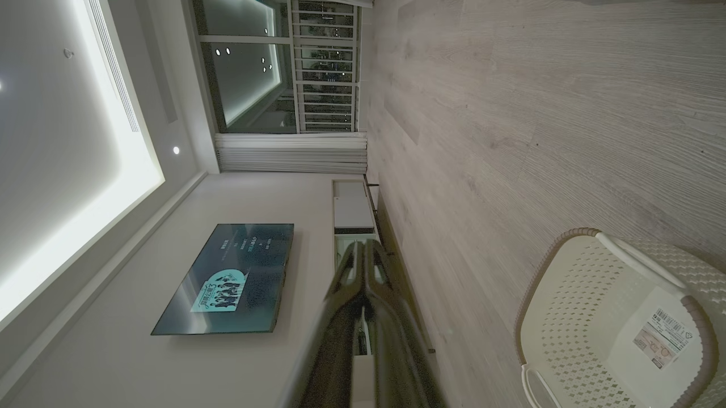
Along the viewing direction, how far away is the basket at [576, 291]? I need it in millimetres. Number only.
476
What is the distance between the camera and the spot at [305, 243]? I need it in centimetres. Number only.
259.9
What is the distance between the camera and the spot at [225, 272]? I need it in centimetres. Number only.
208.9
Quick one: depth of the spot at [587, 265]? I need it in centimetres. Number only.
44.7
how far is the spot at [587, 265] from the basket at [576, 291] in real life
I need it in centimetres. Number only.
5.9
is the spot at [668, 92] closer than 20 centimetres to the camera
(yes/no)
no
